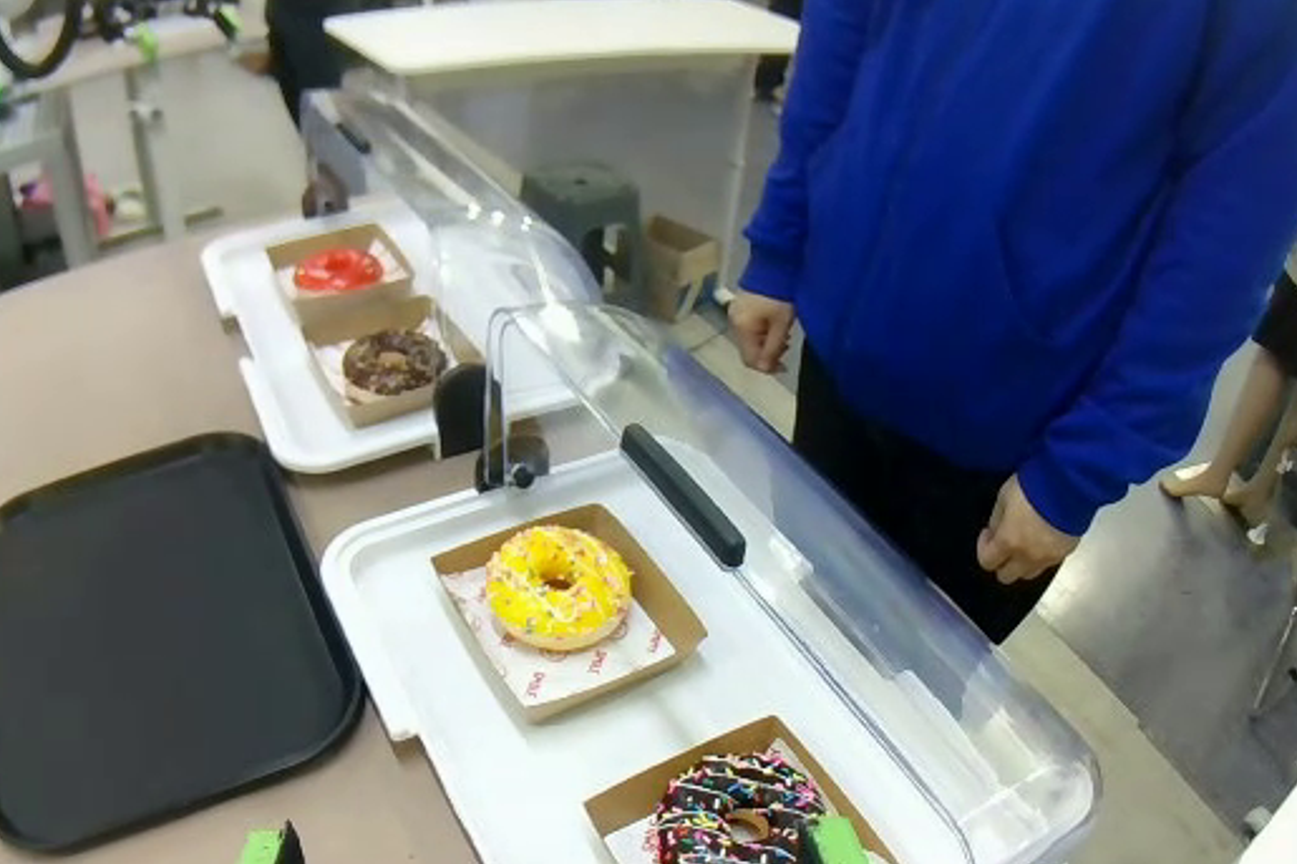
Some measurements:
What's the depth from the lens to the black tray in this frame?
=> 557mm.
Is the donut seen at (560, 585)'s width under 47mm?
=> Nope.
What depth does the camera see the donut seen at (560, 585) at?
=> 590mm.
